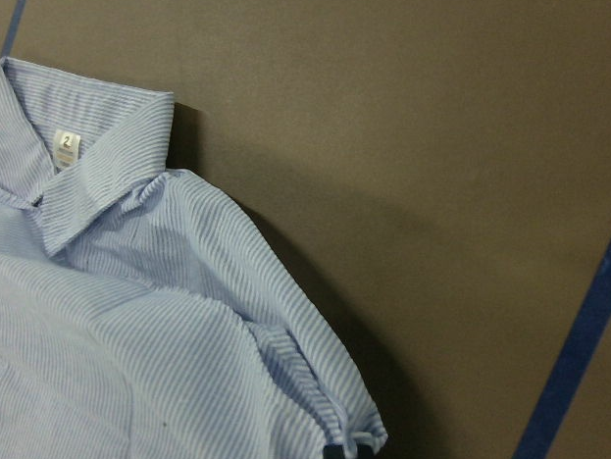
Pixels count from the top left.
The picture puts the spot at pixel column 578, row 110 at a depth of 7 inches.
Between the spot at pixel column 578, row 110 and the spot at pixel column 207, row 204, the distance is 6 inches.
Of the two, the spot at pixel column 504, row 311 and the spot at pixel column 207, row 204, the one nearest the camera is the spot at pixel column 504, row 311.
